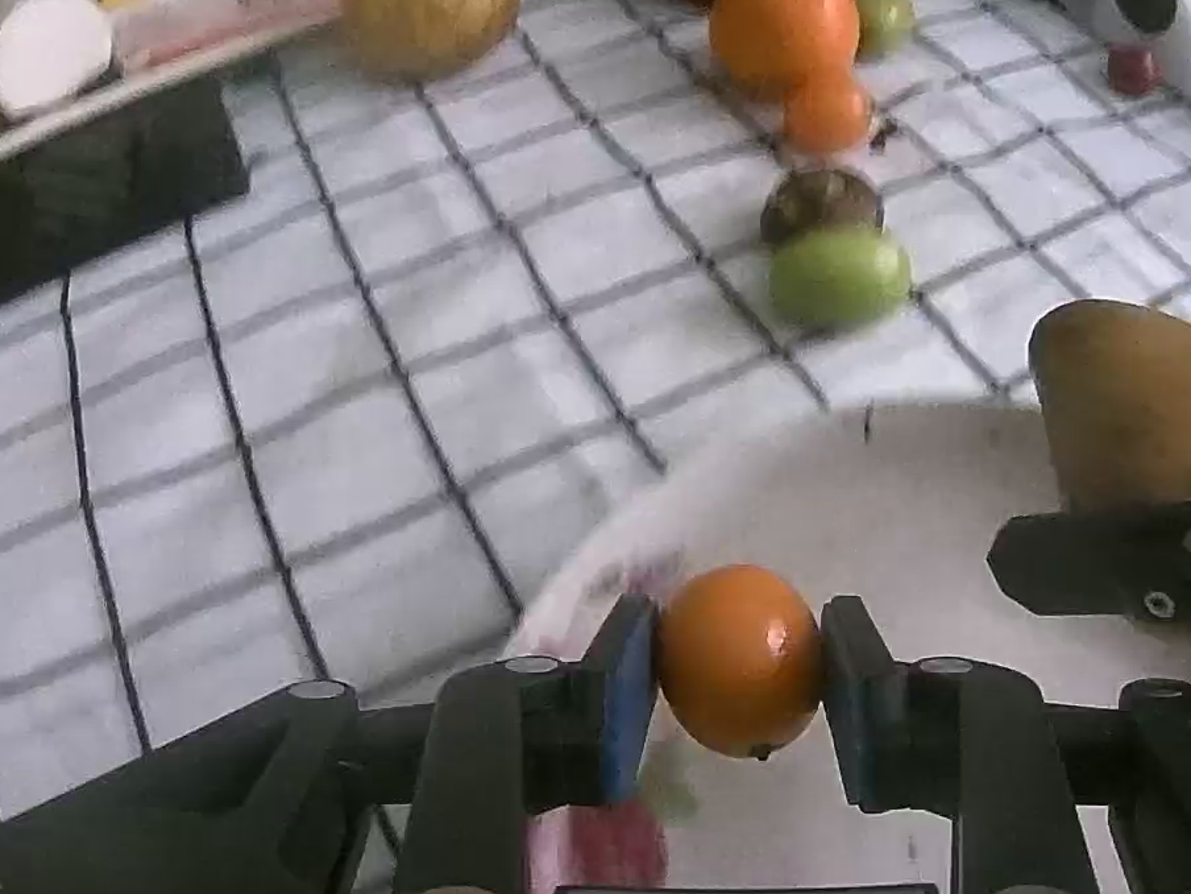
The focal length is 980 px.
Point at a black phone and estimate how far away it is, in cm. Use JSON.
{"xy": [42, 210], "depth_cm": 26.5}
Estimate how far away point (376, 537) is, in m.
0.216
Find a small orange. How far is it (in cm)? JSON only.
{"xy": [738, 669], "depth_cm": 13.5}
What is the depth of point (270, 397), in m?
0.238
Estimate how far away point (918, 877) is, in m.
0.173
